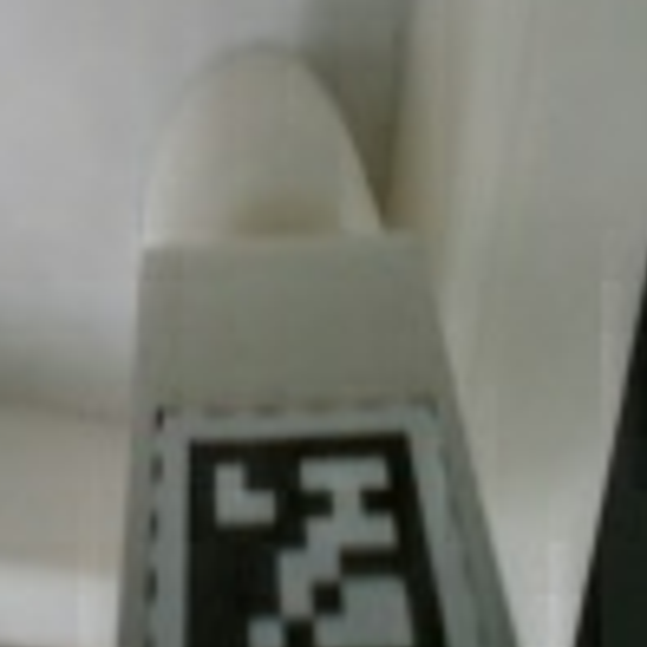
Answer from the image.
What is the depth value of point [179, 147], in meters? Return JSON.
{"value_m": 0.140}
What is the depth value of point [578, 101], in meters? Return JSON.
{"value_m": 0.127}
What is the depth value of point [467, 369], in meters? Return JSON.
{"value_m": 0.133}
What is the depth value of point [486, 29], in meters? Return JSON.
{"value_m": 0.122}
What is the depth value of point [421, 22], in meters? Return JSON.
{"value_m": 0.142}
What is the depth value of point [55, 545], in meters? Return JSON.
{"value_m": 0.135}
